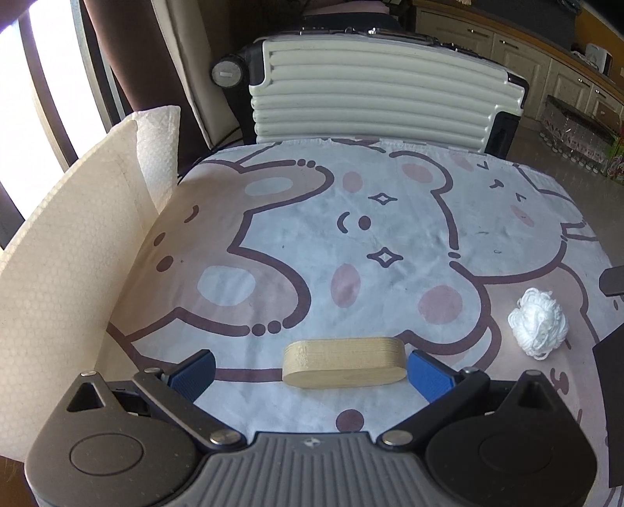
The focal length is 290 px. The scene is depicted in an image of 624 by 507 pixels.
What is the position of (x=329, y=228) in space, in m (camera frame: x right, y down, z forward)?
(0.021, -0.062, 0.321)

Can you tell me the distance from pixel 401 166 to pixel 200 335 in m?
0.355

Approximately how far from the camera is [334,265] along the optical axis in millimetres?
289

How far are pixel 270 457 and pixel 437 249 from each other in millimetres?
296

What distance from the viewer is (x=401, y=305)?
25.7cm

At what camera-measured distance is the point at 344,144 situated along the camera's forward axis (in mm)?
425

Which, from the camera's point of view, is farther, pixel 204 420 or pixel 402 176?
pixel 402 176

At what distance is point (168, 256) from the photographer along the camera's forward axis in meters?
0.316

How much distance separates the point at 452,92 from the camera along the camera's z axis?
350 mm

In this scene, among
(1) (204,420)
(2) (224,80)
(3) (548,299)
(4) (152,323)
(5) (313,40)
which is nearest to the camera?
(1) (204,420)

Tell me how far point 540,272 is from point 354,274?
23.9cm

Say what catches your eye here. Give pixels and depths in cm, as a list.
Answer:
- cartoon-print cloth (390, 233): 31.3 cm
- paper towel roll (70, 273): 20.4 cm
- wooden block (343, 362): 18.9 cm
- ribbed suitcase (371, 90): 36.8 cm

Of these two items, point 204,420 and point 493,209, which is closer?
point 204,420

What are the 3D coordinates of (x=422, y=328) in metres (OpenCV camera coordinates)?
(0.100, 0.039, 0.243)

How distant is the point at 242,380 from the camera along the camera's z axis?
22.5 centimetres

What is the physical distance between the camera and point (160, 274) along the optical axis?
0.989ft

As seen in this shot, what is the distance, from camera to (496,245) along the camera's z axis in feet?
0.986

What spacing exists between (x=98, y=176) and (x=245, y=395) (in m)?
0.267
